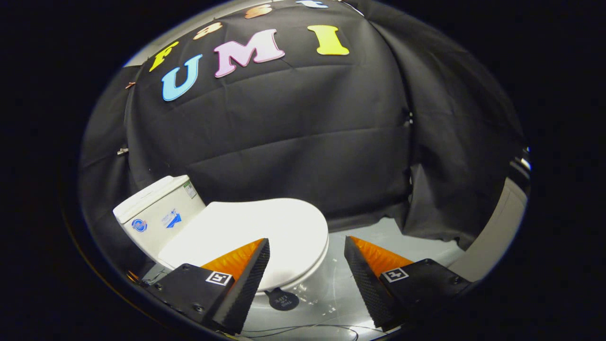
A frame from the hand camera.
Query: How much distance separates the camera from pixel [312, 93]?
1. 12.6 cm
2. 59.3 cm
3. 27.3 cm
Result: 2
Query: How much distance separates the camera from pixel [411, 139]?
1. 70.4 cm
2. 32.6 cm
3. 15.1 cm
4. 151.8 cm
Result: 1
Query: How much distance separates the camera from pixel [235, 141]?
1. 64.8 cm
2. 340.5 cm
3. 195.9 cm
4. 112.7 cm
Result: 1
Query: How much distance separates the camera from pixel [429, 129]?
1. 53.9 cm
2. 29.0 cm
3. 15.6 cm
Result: 1
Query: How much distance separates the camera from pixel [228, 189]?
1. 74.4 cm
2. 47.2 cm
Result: 1
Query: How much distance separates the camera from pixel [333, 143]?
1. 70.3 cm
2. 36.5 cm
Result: 1
